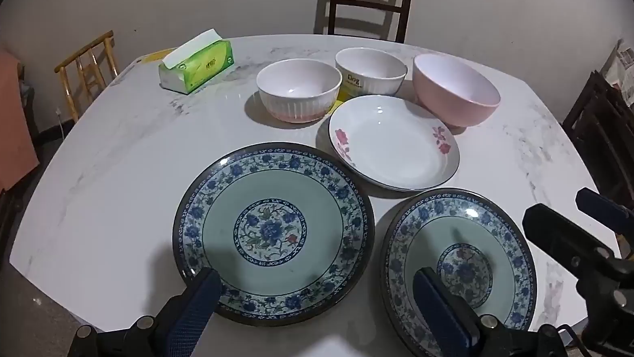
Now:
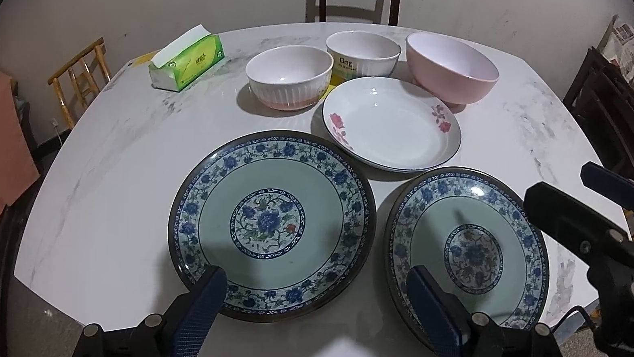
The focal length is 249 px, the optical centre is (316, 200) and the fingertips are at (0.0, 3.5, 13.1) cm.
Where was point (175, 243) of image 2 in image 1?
[180, 246]
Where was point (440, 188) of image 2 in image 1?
[436, 208]
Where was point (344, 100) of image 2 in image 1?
[350, 117]
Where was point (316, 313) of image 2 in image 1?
[313, 320]
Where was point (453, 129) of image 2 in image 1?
[452, 151]
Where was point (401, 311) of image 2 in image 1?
[393, 322]
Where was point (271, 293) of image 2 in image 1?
[271, 299]
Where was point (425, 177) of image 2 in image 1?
[423, 197]
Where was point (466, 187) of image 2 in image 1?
[461, 208]
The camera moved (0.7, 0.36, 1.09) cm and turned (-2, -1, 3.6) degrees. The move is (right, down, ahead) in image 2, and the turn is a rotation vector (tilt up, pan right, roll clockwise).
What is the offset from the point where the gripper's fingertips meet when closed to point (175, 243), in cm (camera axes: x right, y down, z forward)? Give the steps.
Match in image 1: (180, 246)
Lens distortion: too large to triangulate
Depth by eye ≈ 20.2 cm
Right of the camera ≈ -13.1 cm
Down from the camera ≈ 4.0 cm
Offset = (right, down, depth) - fingertips = (-13.1, 4.0, 20.2) - (0.0, 3.5, 13.1) = (-13.1, 0.5, 7.1) cm
Between the fingers? no
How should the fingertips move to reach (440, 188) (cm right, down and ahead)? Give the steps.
Match in image 1: (436, 208)
Lens distortion: small
Corrected for the turn = (436, 208) rotated by (2, 1, -3.6) degrees = (441, 192)
Parallax in y = 192 - 188 = 4 px, too small to triangulate
Depth by eye ≈ 23.3 cm
Right of the camera ≈ 12.7 cm
Down from the camera ≈ -1.2 cm
Offset = (right, down, depth) - fingertips = (12.7, -1.2, 23.3) - (0.0, 3.5, 13.1) = (12.7, -4.7, 10.2) cm
Between the fingers? no
